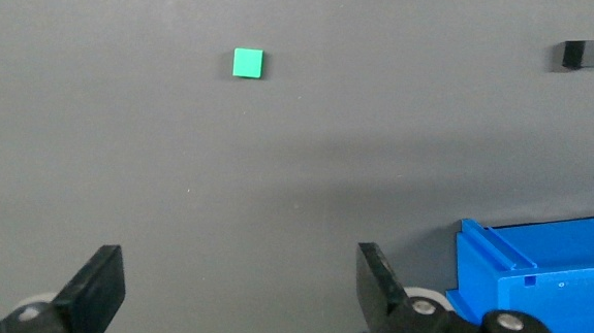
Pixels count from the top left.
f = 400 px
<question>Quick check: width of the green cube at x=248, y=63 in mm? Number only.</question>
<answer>41</answer>
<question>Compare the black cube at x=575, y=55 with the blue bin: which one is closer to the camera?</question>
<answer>blue bin</answer>
